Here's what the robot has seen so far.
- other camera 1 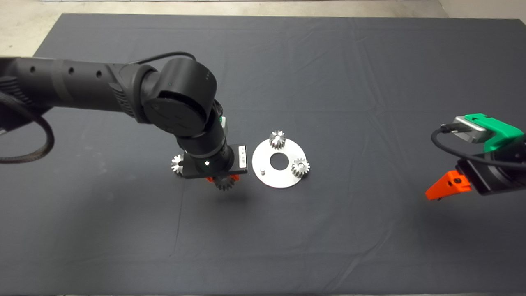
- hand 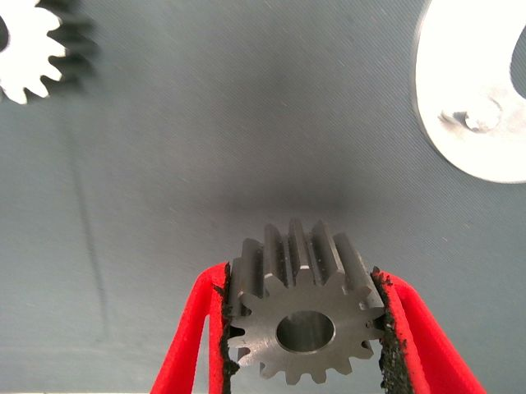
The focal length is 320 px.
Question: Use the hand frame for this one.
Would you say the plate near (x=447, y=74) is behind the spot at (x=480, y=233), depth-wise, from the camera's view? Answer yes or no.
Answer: no

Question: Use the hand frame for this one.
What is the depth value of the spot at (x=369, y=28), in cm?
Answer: 15 cm

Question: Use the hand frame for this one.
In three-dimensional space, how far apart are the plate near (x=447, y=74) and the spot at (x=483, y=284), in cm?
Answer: 16 cm

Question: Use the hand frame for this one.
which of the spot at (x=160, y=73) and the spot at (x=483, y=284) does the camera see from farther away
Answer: the spot at (x=483, y=284)

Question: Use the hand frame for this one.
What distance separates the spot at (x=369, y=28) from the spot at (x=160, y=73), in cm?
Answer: 10 cm

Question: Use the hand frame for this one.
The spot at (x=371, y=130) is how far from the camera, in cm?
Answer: 17 cm

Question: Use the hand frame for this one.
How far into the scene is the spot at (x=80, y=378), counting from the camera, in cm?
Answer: 26 cm

